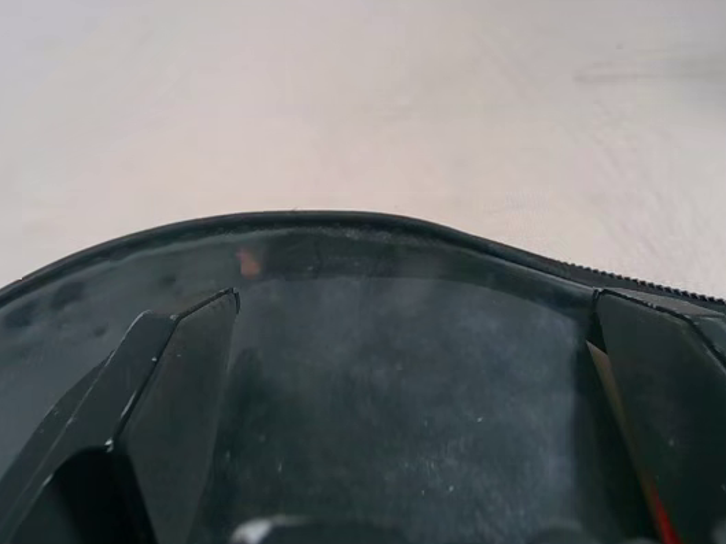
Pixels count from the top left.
A string stretched from the surface at <254, 500> to the surface at <522, 492> would measure 5 cm.
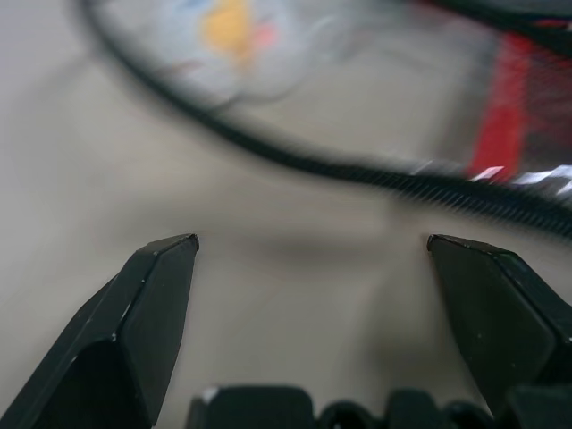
A string stretched from the surface at <180, 373> to the surface at <368, 233> would measure 6 cm.
